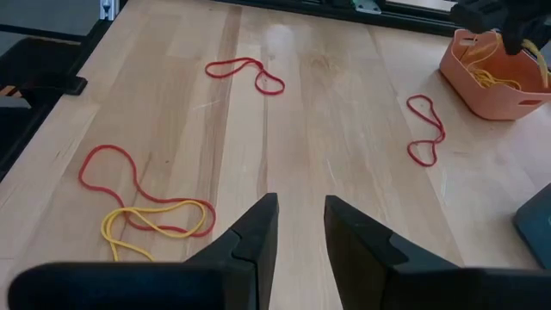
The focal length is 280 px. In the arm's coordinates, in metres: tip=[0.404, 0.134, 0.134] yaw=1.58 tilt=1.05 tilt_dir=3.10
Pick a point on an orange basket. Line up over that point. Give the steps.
Orange basket: at (498, 102)
Going straight down, the gripper lands at: (275, 295)
Gap right in the picture ≈ 0.301 m
Gap up in the picture ≈ 0.243 m
Picture right, in the arm's axes = (cos(yaw), sin(yaw)) = (cos(1.58), sin(1.58)) = (-0.009, 1.000)
Picture up, in the arm's axes = (-sin(yaw), cos(yaw)) = (-1.000, -0.009)
Move = gap right · picture right + gap up · picture up = 0.301 · (-0.009, 1.000) + 0.243 · (-1.000, -0.009) = (-0.246, 0.299) m
Goal = tip + move = (0.404, 0.134) + (-0.246, 0.299) = (0.158, 0.433) m
Distance to move = √((-0.246)² + 0.299²) = 0.387 m
Lined up before the move (within 0.02 m)? 0.387 ≥ 0.02, so no
